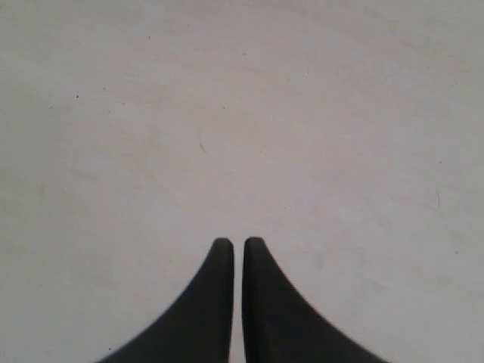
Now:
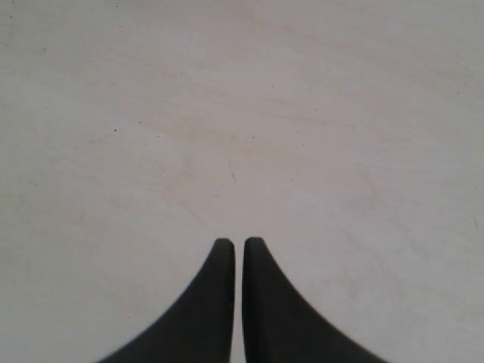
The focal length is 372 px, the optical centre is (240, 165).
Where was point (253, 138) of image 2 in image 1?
[223, 107]
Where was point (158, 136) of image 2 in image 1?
[123, 104]
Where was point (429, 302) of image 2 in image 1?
[391, 272]
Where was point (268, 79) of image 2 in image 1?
[239, 46]
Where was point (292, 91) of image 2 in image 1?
[263, 60]
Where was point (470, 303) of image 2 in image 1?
[430, 272]
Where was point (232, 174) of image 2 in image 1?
[201, 145]
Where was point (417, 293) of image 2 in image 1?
[380, 262]
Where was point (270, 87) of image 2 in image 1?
[241, 55]
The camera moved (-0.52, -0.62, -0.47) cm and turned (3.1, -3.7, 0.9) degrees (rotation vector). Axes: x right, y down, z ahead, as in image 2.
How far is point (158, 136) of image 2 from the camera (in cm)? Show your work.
Same point in image 1: (123, 104)
Lens distortion: small
With the camera's turn undone = (123, 104) rotated by (-3.1, 3.7, -0.9) degrees = (149, 127)
Disparity in x = 149 - 158 = -9 px, too small to triangulate
Estimated depth: about 28.4 cm
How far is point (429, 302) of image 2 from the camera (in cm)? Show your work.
Same point in image 1: (391, 272)
Lens distortion: small
With the camera's turn undone = (391, 272) rotated by (-3.1, 3.7, -0.9) degrees = (425, 295)
Disparity in y = 295 - 302 = -7 px, too small to triangulate
Estimated depth: about 25.1 cm
